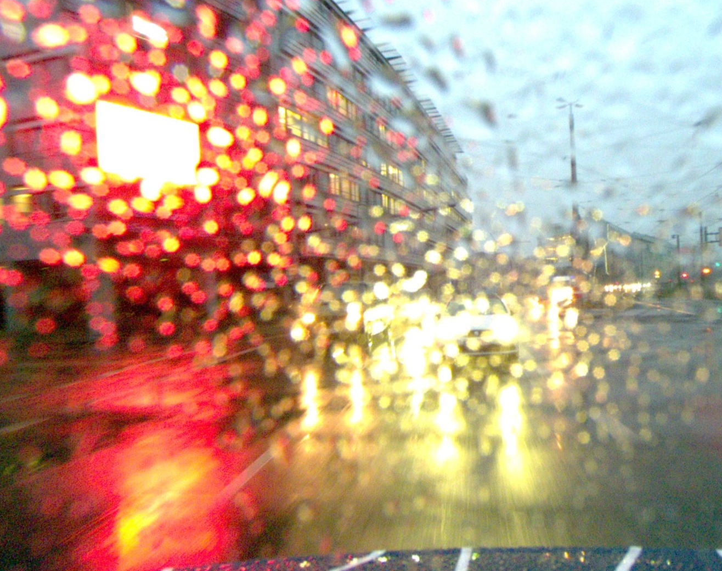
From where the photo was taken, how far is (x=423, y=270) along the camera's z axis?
198 feet

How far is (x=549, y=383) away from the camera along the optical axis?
7.85m

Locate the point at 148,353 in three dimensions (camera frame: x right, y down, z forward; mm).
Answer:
(-6206, 2128, 17095)

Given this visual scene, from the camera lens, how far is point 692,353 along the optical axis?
949cm

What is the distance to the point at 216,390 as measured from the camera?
388 inches

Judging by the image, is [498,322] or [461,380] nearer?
[461,380]

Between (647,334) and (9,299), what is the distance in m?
31.0

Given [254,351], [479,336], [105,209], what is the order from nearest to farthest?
[479,336], [254,351], [105,209]

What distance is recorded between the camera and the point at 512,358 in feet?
35.1

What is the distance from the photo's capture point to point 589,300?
34.7m

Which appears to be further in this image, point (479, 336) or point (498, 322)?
point (498, 322)

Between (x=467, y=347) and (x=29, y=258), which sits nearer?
(x=467, y=347)

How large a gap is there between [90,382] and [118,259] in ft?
63.1

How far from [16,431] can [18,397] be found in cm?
320

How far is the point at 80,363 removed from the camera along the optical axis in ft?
50.4

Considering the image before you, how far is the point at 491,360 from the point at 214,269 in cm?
2335

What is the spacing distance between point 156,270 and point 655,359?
31222 millimetres

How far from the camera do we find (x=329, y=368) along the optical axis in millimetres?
13926

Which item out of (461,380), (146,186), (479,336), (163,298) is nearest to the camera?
(461,380)

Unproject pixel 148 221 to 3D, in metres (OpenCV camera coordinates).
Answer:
(-10.38, -3.24, 28.72)

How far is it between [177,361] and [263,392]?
19.4 feet

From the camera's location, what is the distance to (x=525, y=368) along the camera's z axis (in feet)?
30.9

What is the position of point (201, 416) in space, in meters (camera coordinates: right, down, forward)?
(-2.16, 1.89, 7.80)
